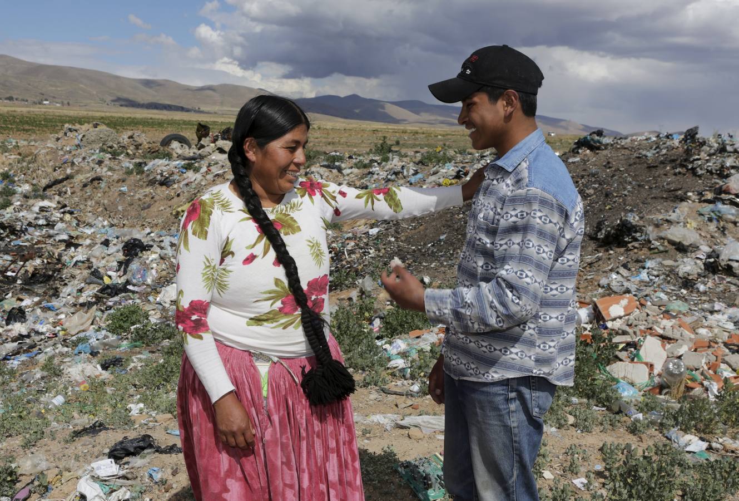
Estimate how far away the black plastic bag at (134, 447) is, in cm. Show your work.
Opposite edges: (107, 454), (154, 440)
True size ≈ 32.2 cm
Size in the image = √((154 - 107)² + (454 - 440)²) = 49 px
Focal length ≈ 540 px
Distance = focal length × true size / size in the image = 540 × 32.2 / 49 = 354.9 cm
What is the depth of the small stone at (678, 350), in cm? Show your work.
Opposite edges: (667, 354), (691, 345)
True size ≈ 23.3 cm
Size in the image = √((691 - 667)² + (354 - 345)²) = 26 px
Distance = focal length × true size / size in the image = 540 × 23.3 / 26 = 483.9 cm
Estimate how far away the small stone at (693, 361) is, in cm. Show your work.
Opposite edges: (682, 360), (705, 360)
True size ≈ 20.0 cm
Size in the image = 705 - 682 = 23 px
Distance = focal length × true size / size in the image = 540 × 20.0 / 23 = 469.6 cm
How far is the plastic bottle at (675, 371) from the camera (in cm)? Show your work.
Opposite edges: (672, 358), (672, 388)
True size ≈ 24.8 cm
Size in the image = 388 - 358 = 30 px
Distance = focal length × true size / size in the image = 540 × 24.8 / 30 = 446.4 cm
